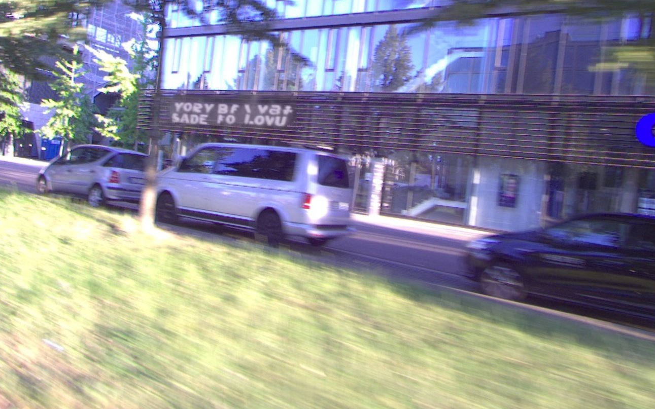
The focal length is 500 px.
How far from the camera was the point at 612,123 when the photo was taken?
56.7 feet

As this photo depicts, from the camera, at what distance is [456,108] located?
1942 centimetres

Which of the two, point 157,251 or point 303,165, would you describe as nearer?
point 157,251

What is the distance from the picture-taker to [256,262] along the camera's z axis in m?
7.61

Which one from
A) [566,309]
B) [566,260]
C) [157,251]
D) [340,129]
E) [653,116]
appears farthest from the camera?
[340,129]

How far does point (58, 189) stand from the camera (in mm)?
13918

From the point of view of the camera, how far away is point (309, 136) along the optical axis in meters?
23.3

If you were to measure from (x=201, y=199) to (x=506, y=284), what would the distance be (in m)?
6.39

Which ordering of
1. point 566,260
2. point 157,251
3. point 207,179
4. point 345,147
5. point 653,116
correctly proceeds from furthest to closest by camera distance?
point 345,147 > point 653,116 > point 207,179 > point 157,251 > point 566,260

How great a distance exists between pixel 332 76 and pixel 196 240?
52.7ft

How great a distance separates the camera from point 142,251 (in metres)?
7.74

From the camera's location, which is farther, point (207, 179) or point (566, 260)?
point (207, 179)

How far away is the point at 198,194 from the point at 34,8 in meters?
4.40

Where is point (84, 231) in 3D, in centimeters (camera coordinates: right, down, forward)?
(-432, 45, 914)

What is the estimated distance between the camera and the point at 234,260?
7723 mm

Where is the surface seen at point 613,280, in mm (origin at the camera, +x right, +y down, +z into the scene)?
(3728, 947, 6413)

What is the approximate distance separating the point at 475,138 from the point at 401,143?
18.4ft

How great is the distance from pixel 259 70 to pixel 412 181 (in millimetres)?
10107

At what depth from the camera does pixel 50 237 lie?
7524 millimetres

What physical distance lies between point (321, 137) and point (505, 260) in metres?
17.3

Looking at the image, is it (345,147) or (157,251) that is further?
(345,147)

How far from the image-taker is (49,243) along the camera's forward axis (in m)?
7.37

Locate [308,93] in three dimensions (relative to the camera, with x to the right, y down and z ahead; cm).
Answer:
(-89, -501, 2323)
